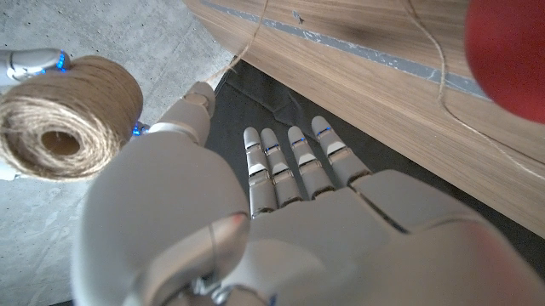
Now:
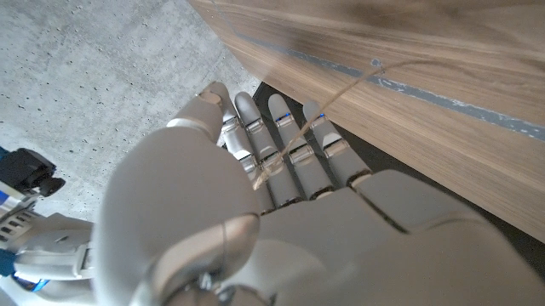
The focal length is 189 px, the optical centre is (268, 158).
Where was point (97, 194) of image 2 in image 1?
hidden
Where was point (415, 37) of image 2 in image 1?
out of view
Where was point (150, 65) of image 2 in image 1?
[116, 32]
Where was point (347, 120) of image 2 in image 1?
[301, 85]
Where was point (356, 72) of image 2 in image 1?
[288, 28]
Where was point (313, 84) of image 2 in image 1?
[268, 49]
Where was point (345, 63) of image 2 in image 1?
[278, 19]
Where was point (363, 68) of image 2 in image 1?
[291, 22]
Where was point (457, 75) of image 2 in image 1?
[341, 16]
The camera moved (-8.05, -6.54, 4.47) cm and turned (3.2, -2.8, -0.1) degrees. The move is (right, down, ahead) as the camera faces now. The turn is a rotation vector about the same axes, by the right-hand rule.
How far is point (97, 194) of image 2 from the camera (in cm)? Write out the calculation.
Same point in image 1: hidden, so can't triangulate
Depth by eye ≈ 73.7 cm
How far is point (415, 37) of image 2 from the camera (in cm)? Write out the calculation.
Same point in image 1: out of view, so can't triangulate
Depth by eye ≈ 17.3 cm
